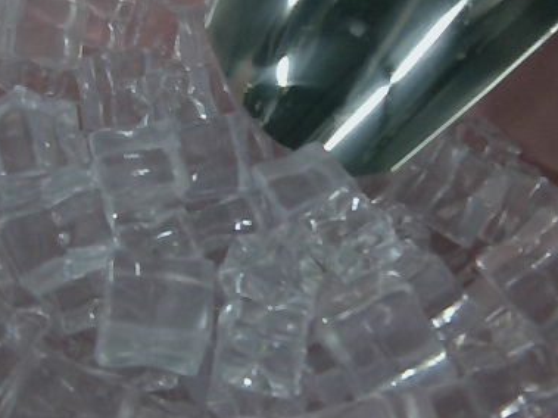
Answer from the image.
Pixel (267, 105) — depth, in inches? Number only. 8.1
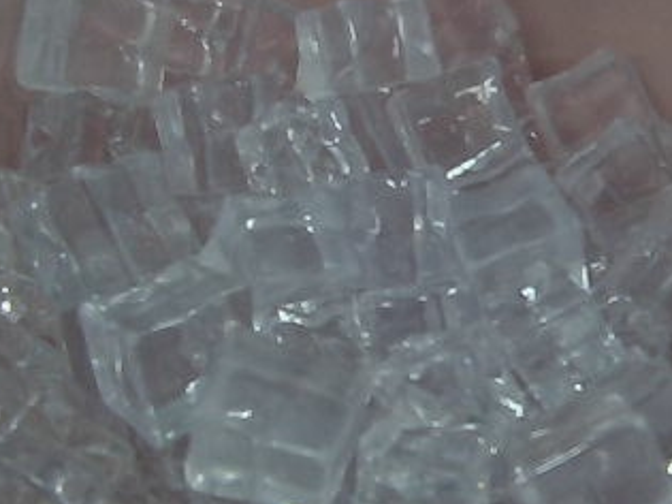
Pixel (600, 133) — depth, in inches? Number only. 8.9
